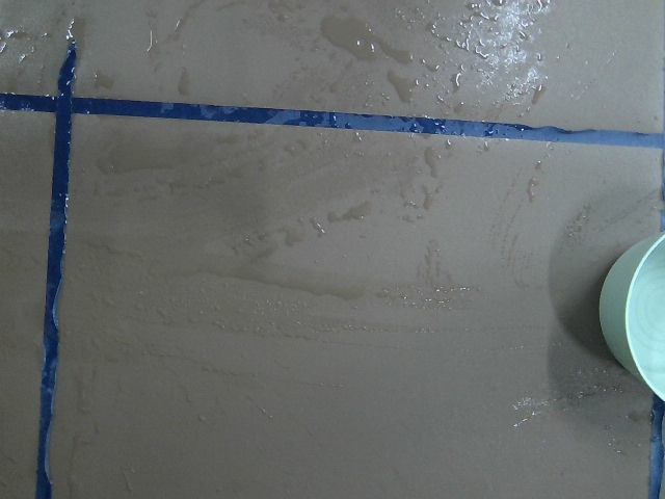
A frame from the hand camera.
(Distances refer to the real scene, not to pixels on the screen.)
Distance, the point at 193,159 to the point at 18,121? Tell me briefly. I'd say 11.1cm.
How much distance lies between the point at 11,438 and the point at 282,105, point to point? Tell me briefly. Estimated: 26.8cm.
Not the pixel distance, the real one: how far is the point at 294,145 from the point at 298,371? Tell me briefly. About 14.5cm.
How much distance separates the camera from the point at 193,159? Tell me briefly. It's about 30.7cm away.
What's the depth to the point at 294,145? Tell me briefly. The point at 294,145 sits about 31.0cm away.
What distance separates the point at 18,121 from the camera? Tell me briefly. It's 30.0cm away.
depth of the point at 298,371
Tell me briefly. Its depth is about 31.0cm.
